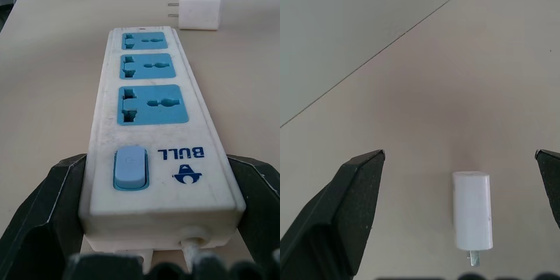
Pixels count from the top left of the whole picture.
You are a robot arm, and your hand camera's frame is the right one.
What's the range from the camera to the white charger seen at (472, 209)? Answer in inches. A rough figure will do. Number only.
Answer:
5
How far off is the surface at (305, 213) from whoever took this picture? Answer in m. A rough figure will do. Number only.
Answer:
0.06
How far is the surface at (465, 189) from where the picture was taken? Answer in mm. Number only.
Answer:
140
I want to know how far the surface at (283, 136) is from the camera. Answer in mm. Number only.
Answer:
199
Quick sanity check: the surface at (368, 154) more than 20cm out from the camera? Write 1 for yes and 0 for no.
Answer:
0
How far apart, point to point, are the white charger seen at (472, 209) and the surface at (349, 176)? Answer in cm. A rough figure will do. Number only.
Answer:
9
